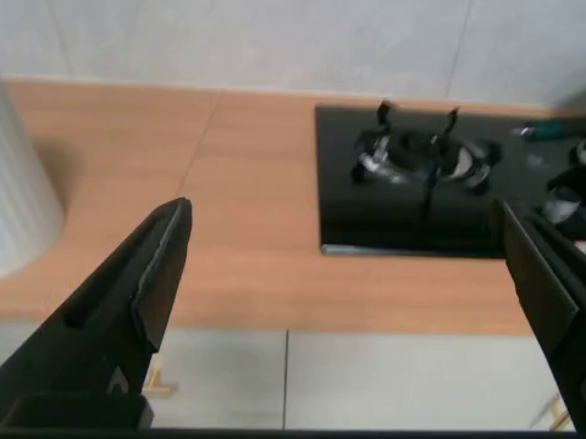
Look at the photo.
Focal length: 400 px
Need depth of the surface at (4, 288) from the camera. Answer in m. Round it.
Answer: about 0.41 m
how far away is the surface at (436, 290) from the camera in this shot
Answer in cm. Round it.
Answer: about 41 cm
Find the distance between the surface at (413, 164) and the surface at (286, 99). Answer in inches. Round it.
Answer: about 11 in
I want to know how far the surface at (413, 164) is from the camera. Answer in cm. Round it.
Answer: about 57 cm
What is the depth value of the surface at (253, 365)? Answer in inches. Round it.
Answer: about 19 in
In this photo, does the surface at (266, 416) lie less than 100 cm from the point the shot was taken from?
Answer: yes
